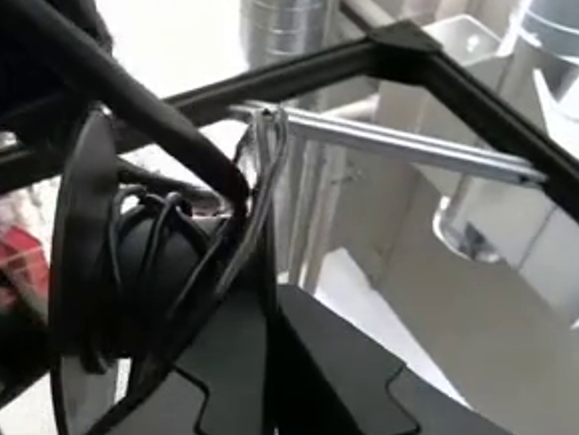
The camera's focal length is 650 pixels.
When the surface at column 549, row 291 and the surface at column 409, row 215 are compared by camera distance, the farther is the surface at column 409, row 215.
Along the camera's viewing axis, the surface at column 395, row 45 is 0.7 m out.
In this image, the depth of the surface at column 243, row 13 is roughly 3.1 m.
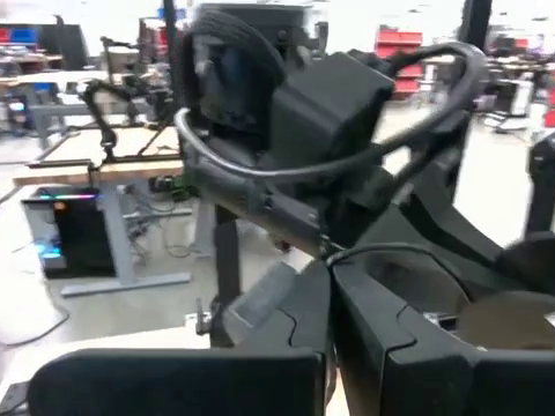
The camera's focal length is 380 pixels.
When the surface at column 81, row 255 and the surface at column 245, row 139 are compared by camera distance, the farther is the surface at column 81, row 255.
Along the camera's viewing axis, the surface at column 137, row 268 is 2.4 m out.
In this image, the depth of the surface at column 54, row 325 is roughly 1.9 m.
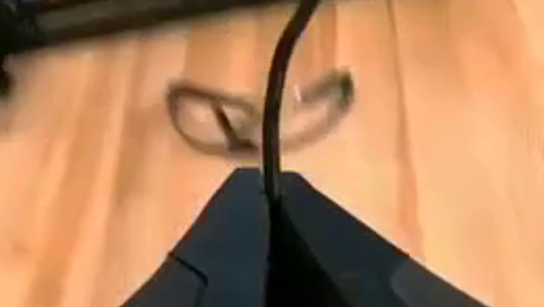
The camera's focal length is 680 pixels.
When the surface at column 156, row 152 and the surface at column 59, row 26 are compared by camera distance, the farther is the surface at column 59, row 26.
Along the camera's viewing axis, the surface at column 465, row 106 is 0.5 m out.
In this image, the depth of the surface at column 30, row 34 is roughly 0.6 m.
